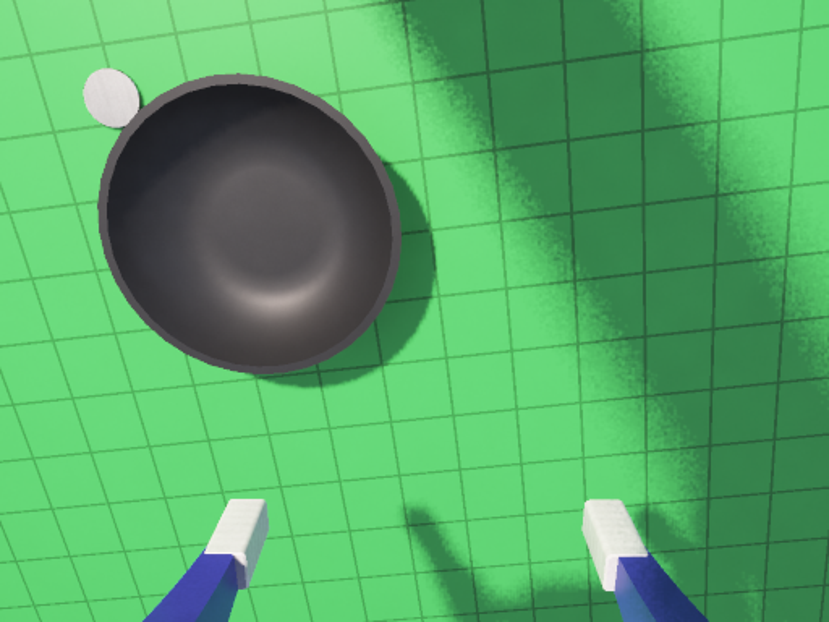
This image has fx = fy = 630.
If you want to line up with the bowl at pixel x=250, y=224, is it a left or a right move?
Left, as far as I can tell.
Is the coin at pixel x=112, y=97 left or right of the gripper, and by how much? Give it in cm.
Should be 10.8 centimetres to the left.
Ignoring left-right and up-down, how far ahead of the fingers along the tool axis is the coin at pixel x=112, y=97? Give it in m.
That'd be 0.091 metres.
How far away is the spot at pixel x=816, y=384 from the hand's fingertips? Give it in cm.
It measures 17.9 centimetres.
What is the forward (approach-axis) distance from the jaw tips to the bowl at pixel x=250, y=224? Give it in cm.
Around 8.9 centimetres forward.
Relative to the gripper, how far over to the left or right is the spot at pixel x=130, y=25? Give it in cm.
Around 9.9 centimetres to the left.
